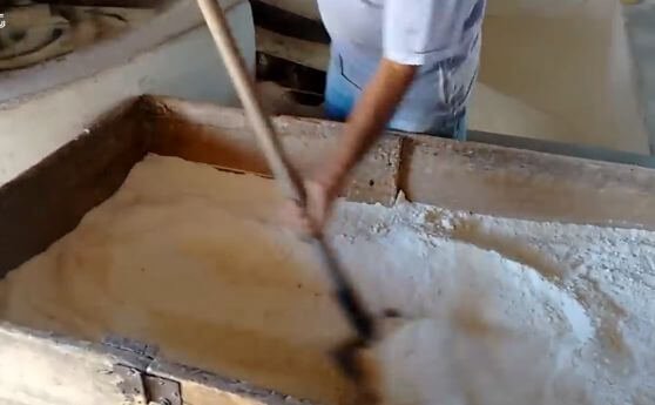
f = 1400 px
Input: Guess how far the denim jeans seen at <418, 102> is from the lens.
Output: 3.56 m.
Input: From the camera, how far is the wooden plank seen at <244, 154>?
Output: 3.74 m.
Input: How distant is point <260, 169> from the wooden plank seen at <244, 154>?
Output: 0.06 m.
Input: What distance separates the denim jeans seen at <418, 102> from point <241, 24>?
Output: 0.85 m.
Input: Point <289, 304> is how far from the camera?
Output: 3.32 m.
